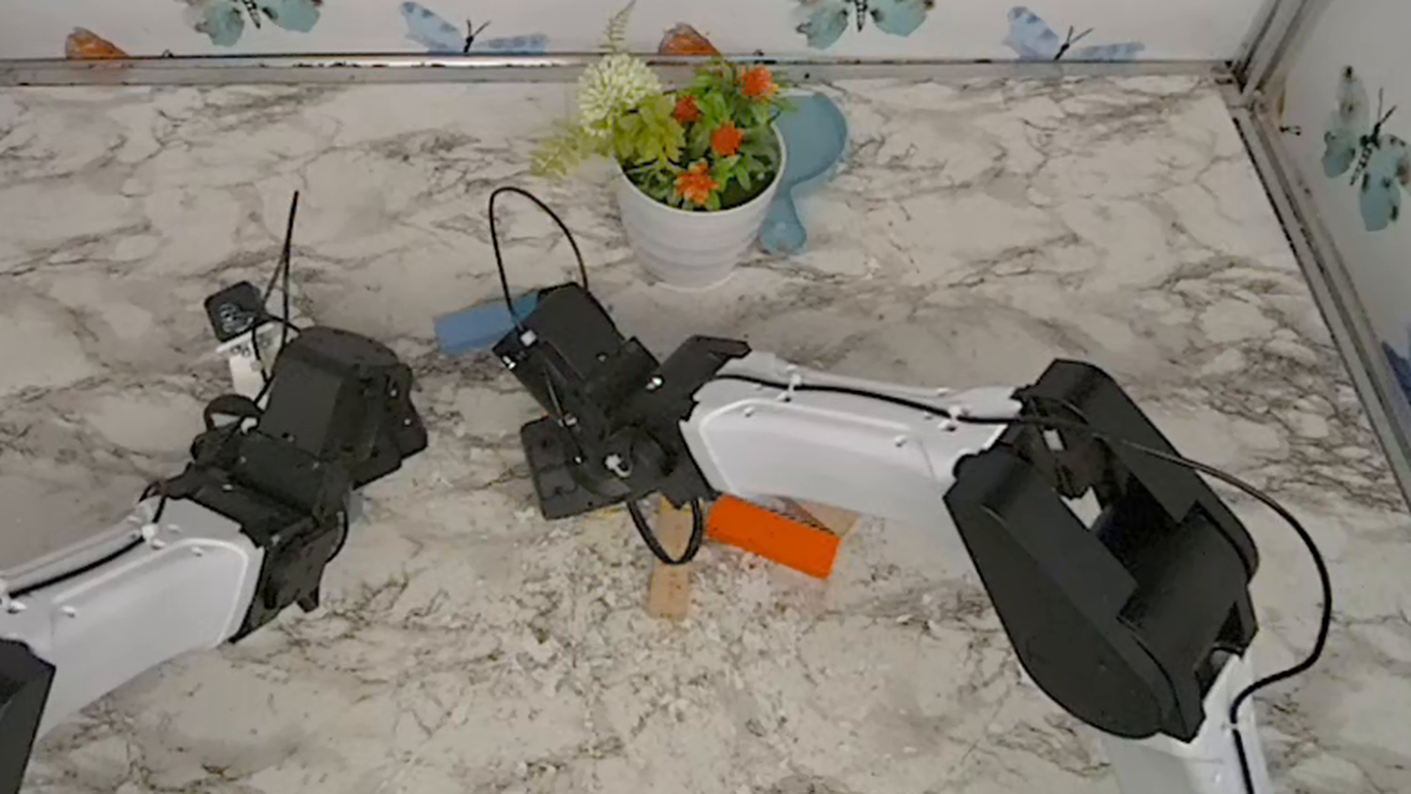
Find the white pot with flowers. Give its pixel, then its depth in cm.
(700, 152), 99.1 cm
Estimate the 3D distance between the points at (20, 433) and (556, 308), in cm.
46.8
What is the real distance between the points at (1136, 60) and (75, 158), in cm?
97.0
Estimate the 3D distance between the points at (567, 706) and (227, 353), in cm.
31.6
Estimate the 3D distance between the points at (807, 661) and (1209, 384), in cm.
39.2
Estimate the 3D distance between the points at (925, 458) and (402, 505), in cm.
48.2
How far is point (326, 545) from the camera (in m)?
0.71
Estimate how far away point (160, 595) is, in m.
0.58
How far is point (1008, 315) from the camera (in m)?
1.08
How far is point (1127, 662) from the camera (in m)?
0.53
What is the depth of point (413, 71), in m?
1.28
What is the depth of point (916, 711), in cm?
87.6
